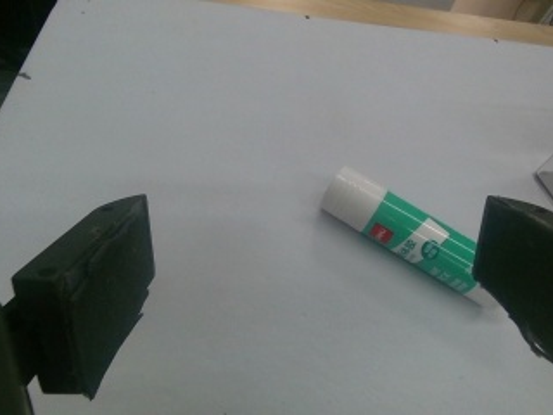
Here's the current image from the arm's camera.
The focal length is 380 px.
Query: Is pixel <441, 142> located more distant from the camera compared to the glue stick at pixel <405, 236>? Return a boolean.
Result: True
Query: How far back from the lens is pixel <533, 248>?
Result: From the viewpoint of this photo, pixel <533, 248> is 0.079 m away.
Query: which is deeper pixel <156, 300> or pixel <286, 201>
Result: Of the pair pixel <156, 300> and pixel <286, 201>, the one farther out is pixel <286, 201>.
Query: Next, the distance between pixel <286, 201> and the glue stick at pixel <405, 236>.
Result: Measured point to point, pixel <286, 201> and the glue stick at pixel <405, 236> are 0.064 m apart.
